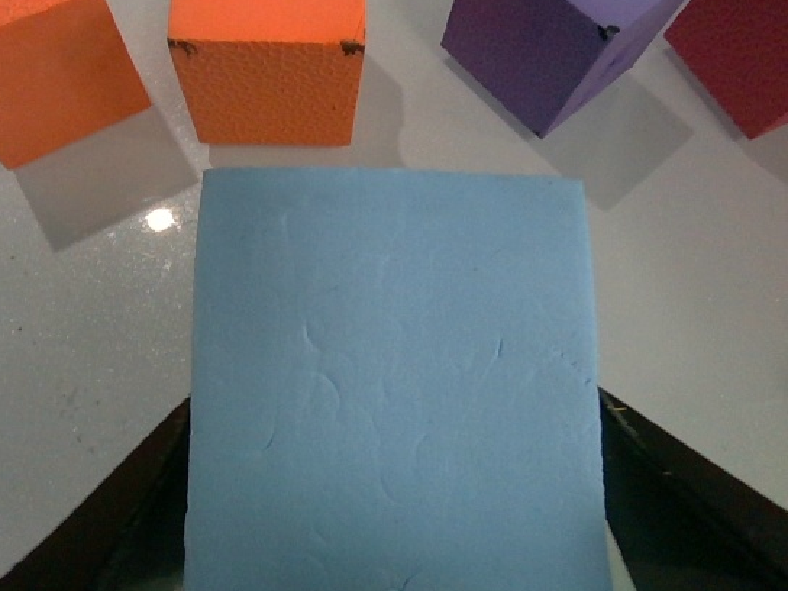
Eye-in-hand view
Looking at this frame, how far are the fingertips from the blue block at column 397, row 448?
approximately 2.9 cm
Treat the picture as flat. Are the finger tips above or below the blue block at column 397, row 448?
above
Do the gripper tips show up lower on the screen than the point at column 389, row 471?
no
